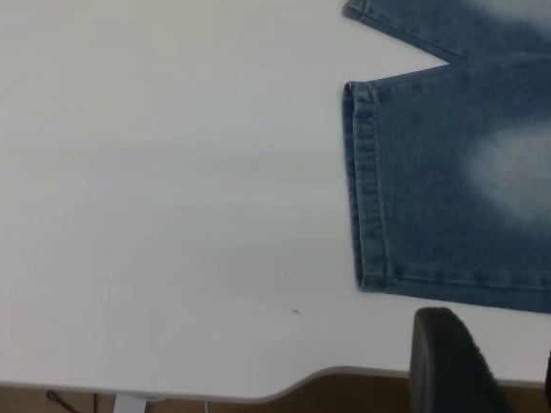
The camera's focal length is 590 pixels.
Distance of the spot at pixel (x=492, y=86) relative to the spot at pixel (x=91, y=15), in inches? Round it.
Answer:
Around 14 inches.
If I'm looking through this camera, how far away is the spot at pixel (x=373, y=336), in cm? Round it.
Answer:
Roughly 41 centimetres.
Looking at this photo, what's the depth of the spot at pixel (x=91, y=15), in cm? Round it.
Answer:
52 centimetres, roughly.
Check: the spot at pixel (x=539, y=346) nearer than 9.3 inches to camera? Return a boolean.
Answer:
True
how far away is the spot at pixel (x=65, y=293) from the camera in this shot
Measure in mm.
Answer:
I'd say 420 millimetres.
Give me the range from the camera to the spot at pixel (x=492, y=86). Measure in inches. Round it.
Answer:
Somewhere near 19 inches.
